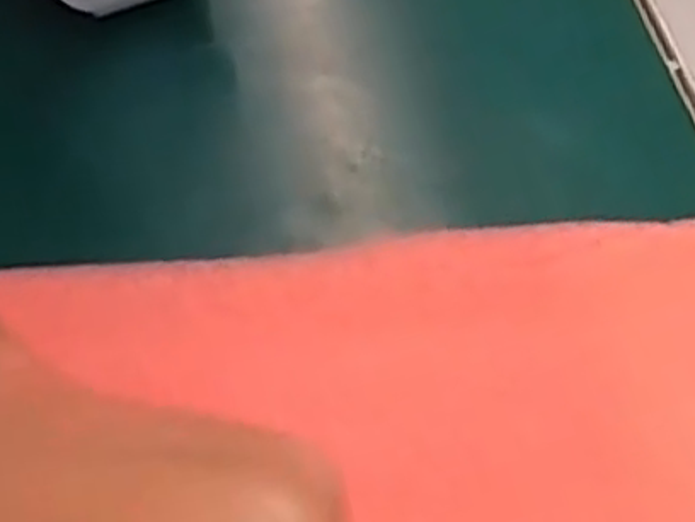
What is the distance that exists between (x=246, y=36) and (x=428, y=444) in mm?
223

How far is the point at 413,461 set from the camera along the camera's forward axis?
357 millimetres

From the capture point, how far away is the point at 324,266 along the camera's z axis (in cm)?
39.3

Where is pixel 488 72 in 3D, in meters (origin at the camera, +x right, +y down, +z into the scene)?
(0.070, -0.095, 0.548)

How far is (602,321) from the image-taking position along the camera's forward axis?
0.388m

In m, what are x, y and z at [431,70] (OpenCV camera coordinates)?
(0.042, -0.096, 0.545)

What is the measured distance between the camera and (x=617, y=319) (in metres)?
0.388

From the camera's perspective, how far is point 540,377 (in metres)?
0.377

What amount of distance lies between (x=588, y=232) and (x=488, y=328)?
0.054 meters

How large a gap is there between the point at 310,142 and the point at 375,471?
0.157 metres

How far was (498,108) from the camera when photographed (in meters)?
0.557

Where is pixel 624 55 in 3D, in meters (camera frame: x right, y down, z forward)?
(0.135, -0.102, 0.543)

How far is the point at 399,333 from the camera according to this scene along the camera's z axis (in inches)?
15.02

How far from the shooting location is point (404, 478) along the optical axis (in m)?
0.354

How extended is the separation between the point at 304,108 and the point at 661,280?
16.5 cm

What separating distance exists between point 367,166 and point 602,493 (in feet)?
0.516

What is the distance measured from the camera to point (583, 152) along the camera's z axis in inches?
22.17
